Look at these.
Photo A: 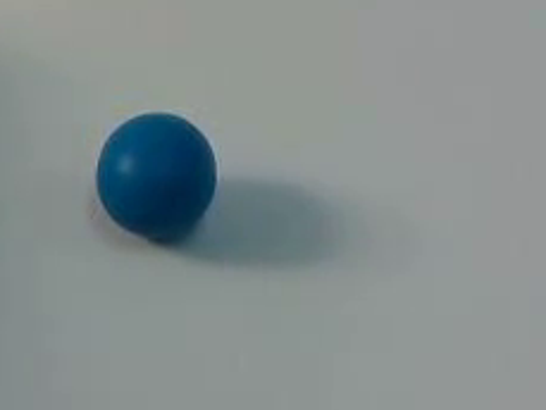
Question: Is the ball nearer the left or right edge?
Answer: Left

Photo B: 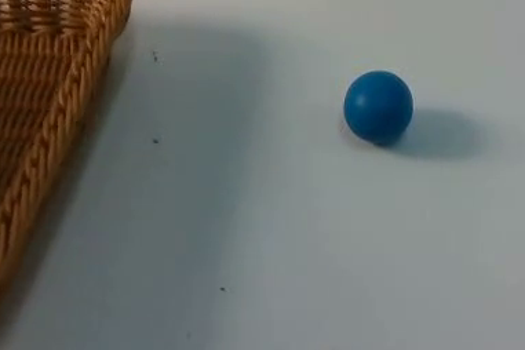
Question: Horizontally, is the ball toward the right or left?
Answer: Right

